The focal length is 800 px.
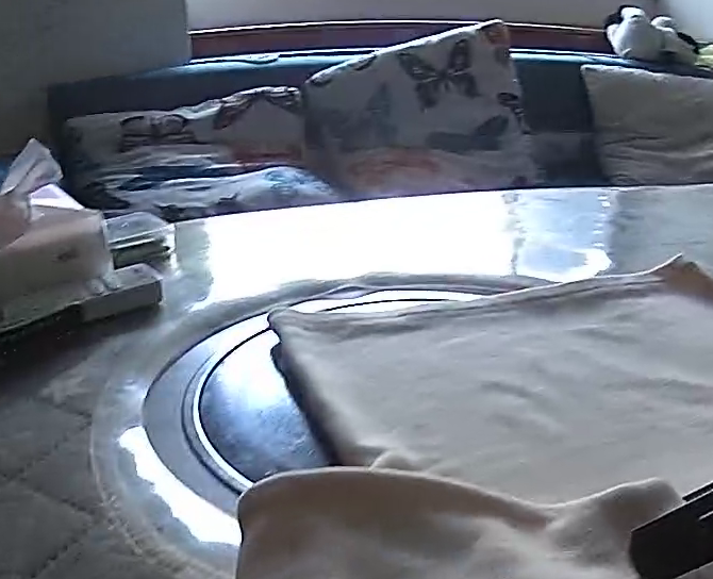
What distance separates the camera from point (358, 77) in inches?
82.41

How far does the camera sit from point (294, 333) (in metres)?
0.41

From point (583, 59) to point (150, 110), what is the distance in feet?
4.49

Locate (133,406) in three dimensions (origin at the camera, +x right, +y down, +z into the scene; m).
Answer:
(-0.104, 0.053, 0.356)

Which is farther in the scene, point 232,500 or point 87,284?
point 87,284

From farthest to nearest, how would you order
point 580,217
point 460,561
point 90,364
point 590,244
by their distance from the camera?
point 580,217, point 590,244, point 90,364, point 460,561

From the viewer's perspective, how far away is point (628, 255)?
1.853ft

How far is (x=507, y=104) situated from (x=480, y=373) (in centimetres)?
194.9

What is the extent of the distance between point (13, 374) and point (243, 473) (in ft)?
0.53

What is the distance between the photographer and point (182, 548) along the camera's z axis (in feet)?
0.84

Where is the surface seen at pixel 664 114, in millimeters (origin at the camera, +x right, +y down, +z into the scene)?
(973, -591, 2351)

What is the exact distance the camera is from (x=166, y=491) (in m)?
0.29

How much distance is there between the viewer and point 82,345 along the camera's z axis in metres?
0.42

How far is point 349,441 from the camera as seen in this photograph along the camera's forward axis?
0.31 meters

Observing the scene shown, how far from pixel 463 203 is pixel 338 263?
193mm

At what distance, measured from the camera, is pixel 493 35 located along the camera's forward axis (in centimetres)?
220.8

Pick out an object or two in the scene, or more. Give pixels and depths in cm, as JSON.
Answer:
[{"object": "dark round inset", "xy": [211, 420], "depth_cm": 34.5}, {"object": "tissue box", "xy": [30, 240], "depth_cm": 46.3}]

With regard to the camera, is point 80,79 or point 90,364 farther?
point 80,79
